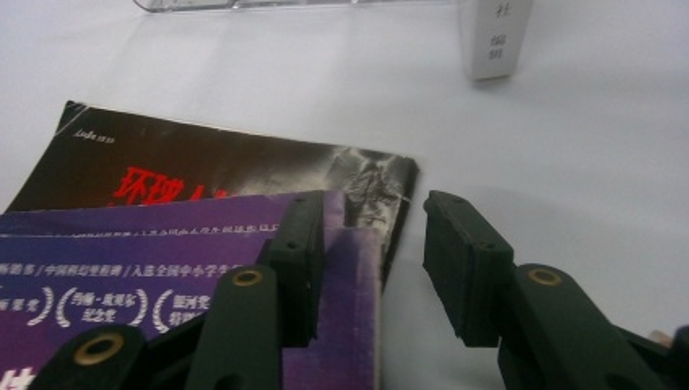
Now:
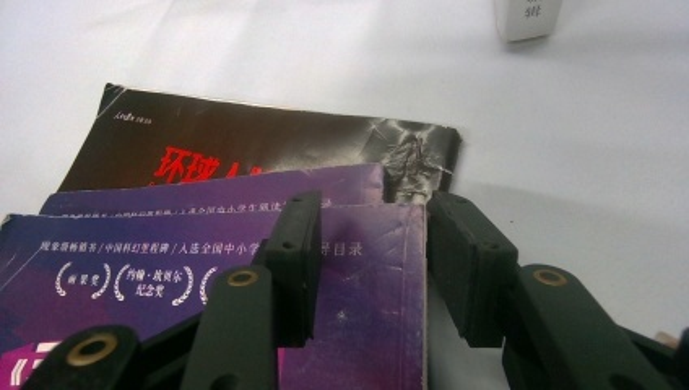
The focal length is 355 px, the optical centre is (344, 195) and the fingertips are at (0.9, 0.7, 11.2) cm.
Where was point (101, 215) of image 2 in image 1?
[54, 236]
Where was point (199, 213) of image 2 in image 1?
[158, 235]
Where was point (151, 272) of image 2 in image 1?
[101, 296]
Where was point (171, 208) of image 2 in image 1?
[131, 230]
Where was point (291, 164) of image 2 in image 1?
[256, 189]
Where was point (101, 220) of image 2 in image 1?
[46, 240]
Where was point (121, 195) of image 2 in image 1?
[76, 216]
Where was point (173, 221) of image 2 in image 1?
[127, 242]
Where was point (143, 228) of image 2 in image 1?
[93, 249]
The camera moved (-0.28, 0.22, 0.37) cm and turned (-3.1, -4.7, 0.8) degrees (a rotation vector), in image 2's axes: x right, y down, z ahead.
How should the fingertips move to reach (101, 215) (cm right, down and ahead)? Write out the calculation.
In image 1: (54, 236)
Lens distortion: small
Without the rotation = (54, 236) rotated by (3.1, 4.7, -0.8) degrees = (101, 218)
Parallax in y = 218 − 215 = 3 px, too small to triangulate
Depth ≈ 16.2 cm
Right of the camera = (x − centre x) × depth ÷ focal length = (101 − 344) × 16.2 ÷ 355 = -11.1 cm
Down from the camera = (y − centre y) × depth ÷ focal length = (215 − 195) × 16.2 ÷ 355 = 0.9 cm
Offset = (right, down, depth) − fingertips = (-11.1, 0.9, 16.2) − (0.9, 0.7, 11.2) = (-12.0, 0.2, 5.0) cm
Would closing now pinch that exact spot? no
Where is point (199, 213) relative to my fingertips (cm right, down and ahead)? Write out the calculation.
In image 1: (158, 235)
Lens distortion: small
Without the rotation = (158, 235) rotated by (3.1, 4.7, -0.8) degrees = (195, 217)
Parallax in x = 195 − 199 = -4 px, too small to triangulate
Depth ≈ 13.4 cm
Right of the camera = (x − centre x) × depth ÷ focal length = (199 − 344) × 13.4 ÷ 355 = -5.5 cm
Down from the camera = (y − centre y) × depth ÷ focal length = (213 − 195) × 13.4 ÷ 355 = 0.7 cm
Offset = (right, down, depth) − fingertips = (-5.5, 0.7, 13.4) − (0.9, 0.7, 11.2) = (-6.4, 0.0, 2.2) cm
Would closing now pinch that exact spot? no
